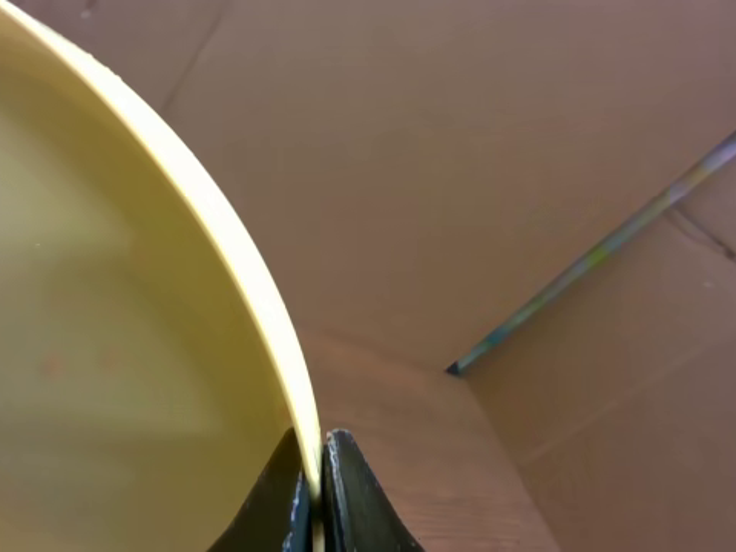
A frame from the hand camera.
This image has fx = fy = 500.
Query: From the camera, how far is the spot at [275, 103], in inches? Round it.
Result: 20 inches
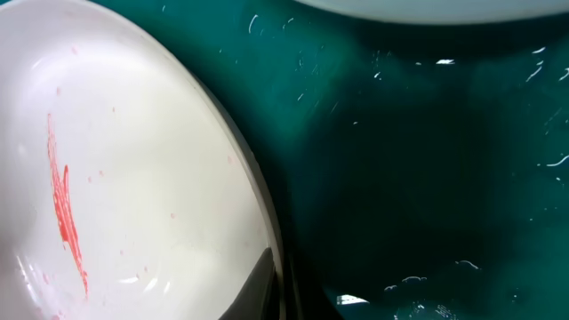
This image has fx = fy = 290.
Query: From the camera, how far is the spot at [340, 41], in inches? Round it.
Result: 3 inches
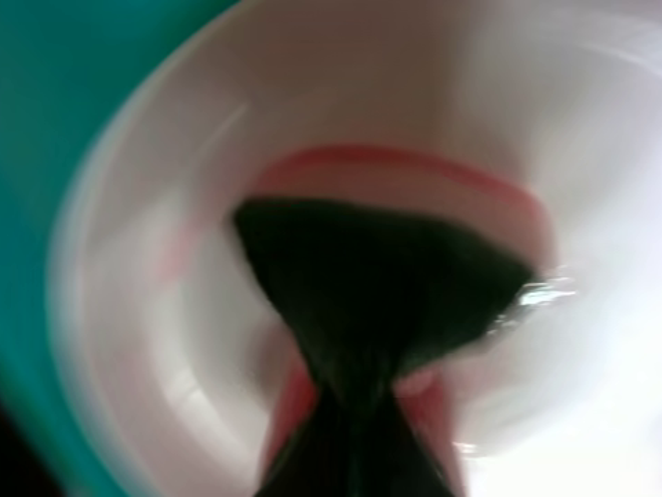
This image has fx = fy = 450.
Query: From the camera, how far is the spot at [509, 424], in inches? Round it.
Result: 5 inches
